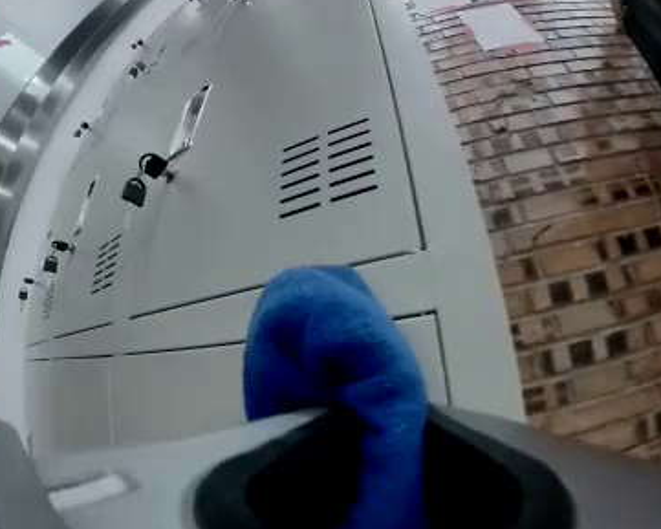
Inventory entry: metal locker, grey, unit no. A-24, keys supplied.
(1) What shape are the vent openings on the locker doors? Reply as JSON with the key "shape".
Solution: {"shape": "narrow straight slots"}
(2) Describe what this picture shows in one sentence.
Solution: A gripper holds a soft blue item in front of a row of light grey metal lockers with keys in their locks, beside a patterned tile or brick surface.
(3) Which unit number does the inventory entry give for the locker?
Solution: Unit no. A-24
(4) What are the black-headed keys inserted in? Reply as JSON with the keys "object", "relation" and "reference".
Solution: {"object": "black-headed keys", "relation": "in", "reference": "locker door locks"}
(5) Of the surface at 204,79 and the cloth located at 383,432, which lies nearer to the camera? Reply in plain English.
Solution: That's the cloth located at 383,432.
